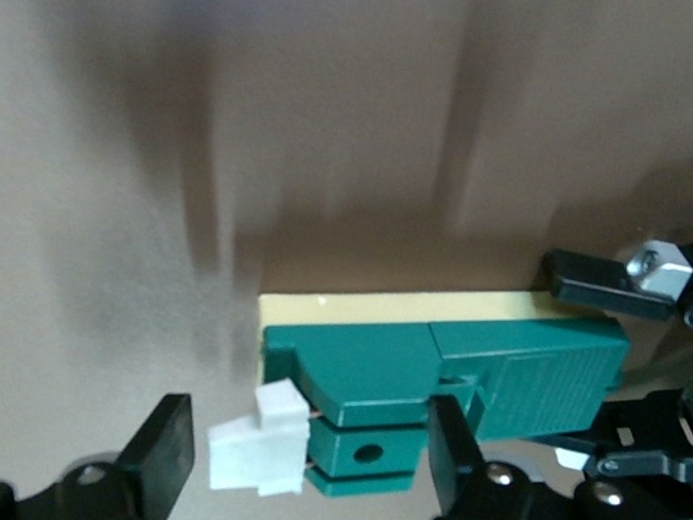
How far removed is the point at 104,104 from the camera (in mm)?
135

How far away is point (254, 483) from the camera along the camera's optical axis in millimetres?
155

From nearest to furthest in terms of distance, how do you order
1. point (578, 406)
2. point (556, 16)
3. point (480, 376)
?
1. point (556, 16)
2. point (480, 376)
3. point (578, 406)

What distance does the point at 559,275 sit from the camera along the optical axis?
0.574ft

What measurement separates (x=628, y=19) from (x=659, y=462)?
0.496 feet

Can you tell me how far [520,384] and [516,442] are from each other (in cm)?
8.0

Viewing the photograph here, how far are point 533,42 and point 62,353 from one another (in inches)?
6.55

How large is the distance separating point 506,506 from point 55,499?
0.088m

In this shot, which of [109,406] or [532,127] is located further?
[109,406]

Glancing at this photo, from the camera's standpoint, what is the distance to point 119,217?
15.3cm

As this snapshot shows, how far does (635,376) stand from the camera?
0.234 metres

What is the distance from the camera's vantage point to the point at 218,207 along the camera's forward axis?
15.6 centimetres

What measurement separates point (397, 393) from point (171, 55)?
0.103 m

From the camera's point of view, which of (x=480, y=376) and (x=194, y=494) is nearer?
(x=480, y=376)

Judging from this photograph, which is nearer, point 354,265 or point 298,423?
point 298,423

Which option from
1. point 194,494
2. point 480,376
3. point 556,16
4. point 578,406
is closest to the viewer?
point 556,16

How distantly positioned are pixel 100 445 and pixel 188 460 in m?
0.067

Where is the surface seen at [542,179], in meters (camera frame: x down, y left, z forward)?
(-0.025, -0.060, 0.170)

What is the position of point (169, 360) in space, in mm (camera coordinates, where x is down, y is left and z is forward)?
(33, 58, 184)

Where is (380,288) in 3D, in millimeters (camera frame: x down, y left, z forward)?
(9, -11, 183)

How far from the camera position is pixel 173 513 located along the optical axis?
23.0cm

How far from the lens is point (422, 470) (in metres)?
0.244

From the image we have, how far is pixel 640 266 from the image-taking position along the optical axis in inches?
6.99
